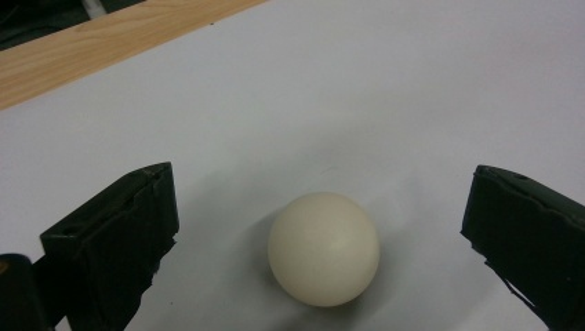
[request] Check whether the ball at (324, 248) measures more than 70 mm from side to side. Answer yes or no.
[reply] No
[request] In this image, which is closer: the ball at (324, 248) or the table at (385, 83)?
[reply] The ball
